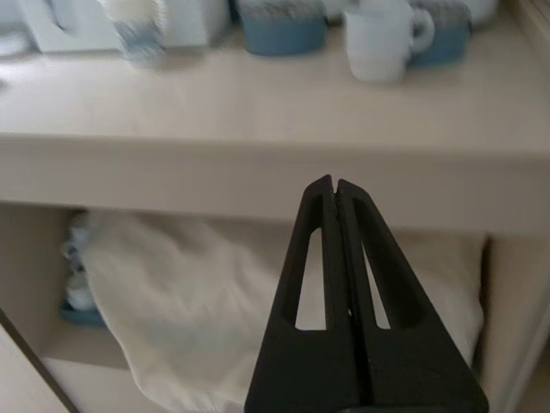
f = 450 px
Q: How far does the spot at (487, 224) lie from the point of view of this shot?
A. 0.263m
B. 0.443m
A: B.
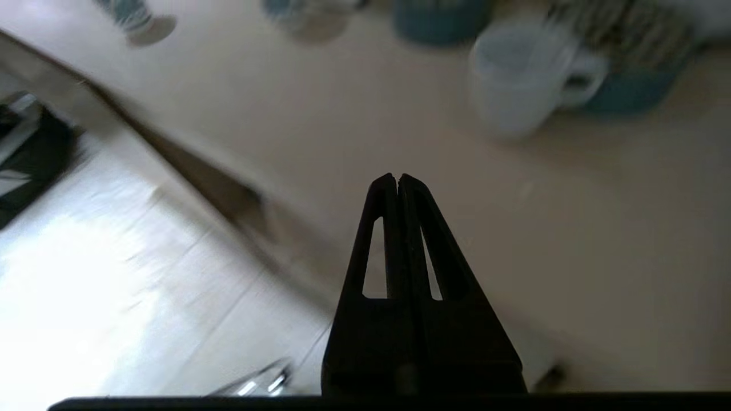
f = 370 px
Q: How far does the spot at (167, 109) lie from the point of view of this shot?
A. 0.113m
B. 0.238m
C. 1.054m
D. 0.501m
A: D.
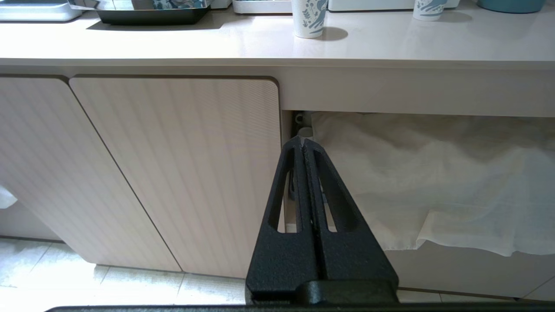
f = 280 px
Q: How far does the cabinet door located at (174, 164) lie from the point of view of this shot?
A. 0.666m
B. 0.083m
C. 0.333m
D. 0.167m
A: A.
